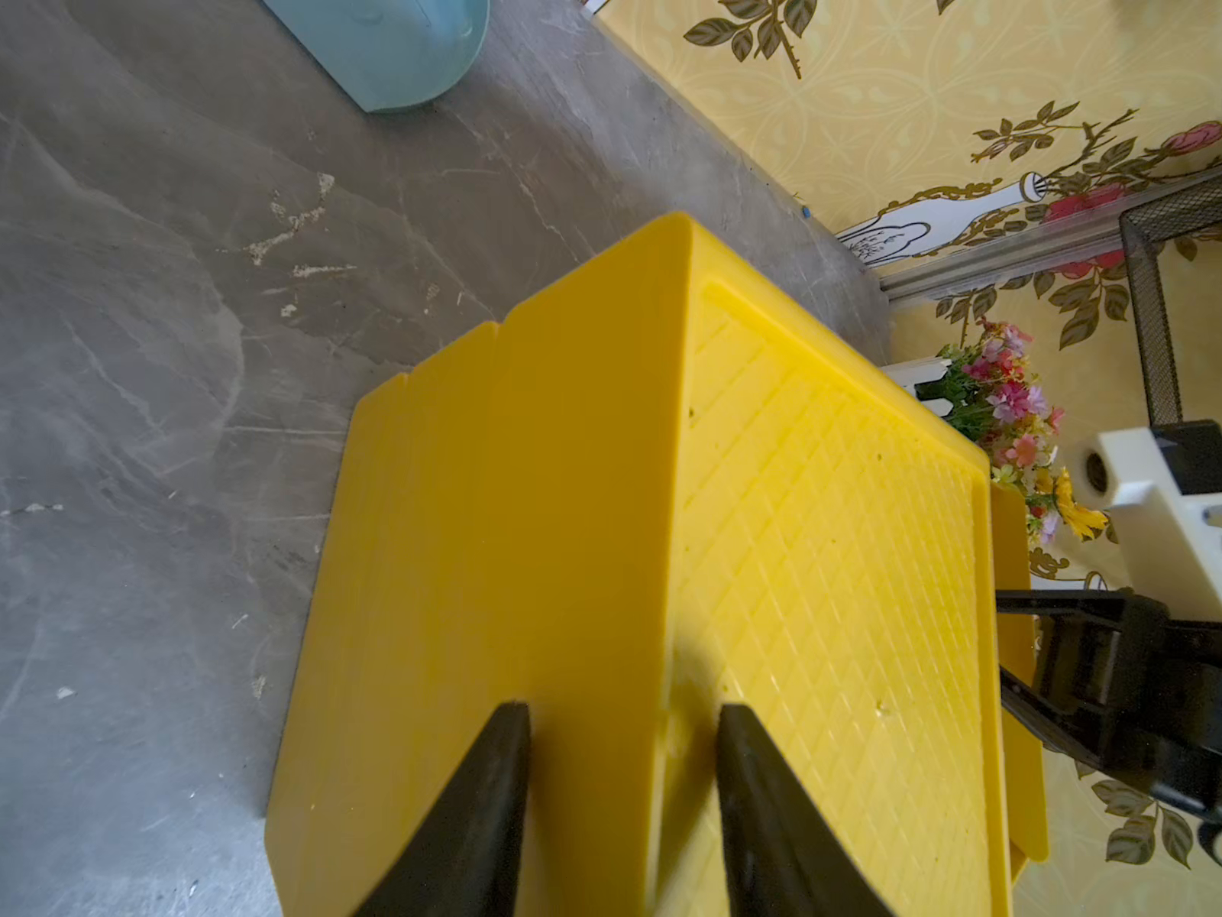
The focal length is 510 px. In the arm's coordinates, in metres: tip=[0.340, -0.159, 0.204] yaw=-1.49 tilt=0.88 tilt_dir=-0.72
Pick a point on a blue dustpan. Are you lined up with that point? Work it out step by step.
Blue dustpan: pixel (398, 49)
Spot straight below the gripper: (613, 735)
Offset right in the picture ~ 0.016 m (as if seen from straight overhead; perspective puts the point's pixel left of the landing spot)
Offset up in the picture ~ 0.275 m
Picture right, in the arm's axes = (cos(yaw), sin(yaw)) = (cos(-1.49), sin(-1.49)) = (0.081, -0.997)
Picture up, in the arm's axes = (-sin(yaw), cos(yaw)) = (0.997, 0.081)
Move = offset right * picture right + offset up * picture up = 0.016 * (0.081, -0.997) + 0.275 * (0.997, 0.081) = (0.275, 0.006) m
Target = tip + move = (0.340, -0.159) + (0.275, 0.006) = (0.615, -0.153) m
Distance to move = sqrt(0.275**2 + 0.006**2) = 0.275 m
Lined up (within 0.02 m)? 0.275 >= 0.02, so no
